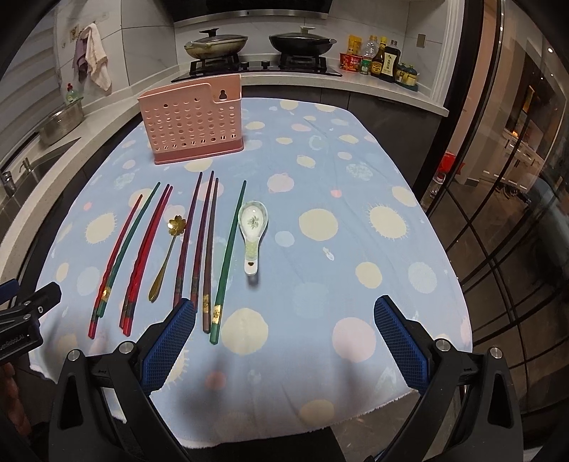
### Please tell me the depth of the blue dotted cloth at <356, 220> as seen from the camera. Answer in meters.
That's 0.295 m.

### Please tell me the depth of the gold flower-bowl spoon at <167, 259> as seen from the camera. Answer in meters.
That's 0.239 m.

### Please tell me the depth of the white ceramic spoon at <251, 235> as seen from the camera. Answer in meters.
That's 0.262 m.

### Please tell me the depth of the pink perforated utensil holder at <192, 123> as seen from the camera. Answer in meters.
That's 0.320 m.

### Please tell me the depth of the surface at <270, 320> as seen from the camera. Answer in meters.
That's 0.204 m.

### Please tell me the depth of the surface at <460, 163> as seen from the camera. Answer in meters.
That's 0.759 m.

